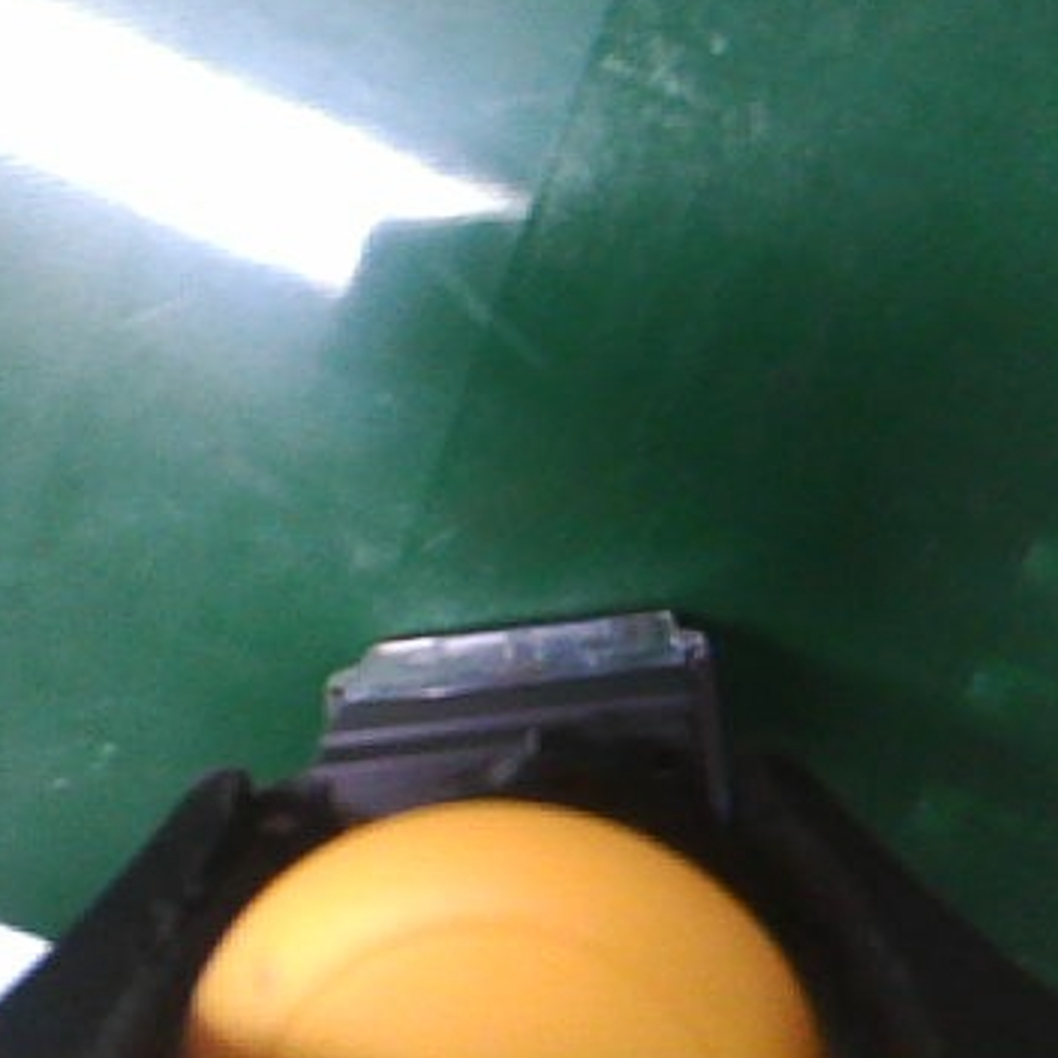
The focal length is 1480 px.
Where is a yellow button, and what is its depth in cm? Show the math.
Pixel: (488, 1017)
Opposite edges: (190, 1017), (813, 1017)
Span in pixels = 813 - 190 = 623 px
True span: about 3.6 cm
Depth = focal length * true span / span in pixels = 1480 * 3.6 / 623 = 8.6 cm
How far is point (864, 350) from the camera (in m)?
0.154
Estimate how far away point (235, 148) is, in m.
0.154
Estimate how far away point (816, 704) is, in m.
0.159
